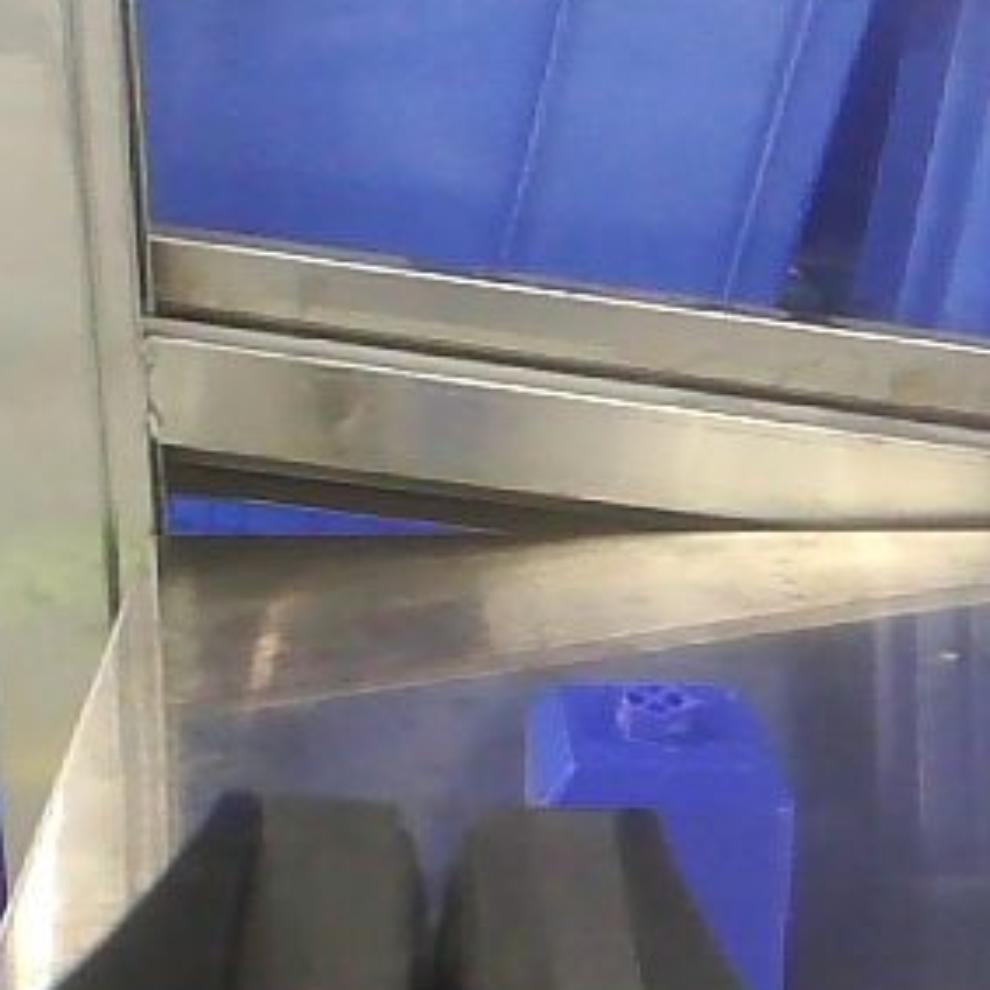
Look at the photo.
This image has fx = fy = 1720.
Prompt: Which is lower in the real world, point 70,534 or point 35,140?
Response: Point 70,534.

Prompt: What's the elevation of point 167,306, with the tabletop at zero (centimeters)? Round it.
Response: 7 centimeters.

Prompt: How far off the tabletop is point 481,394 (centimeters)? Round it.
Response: 5 centimeters.

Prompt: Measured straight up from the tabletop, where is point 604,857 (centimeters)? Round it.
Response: 17 centimeters.

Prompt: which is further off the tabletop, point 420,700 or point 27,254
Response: Point 27,254.

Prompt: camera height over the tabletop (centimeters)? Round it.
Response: 22 centimeters.

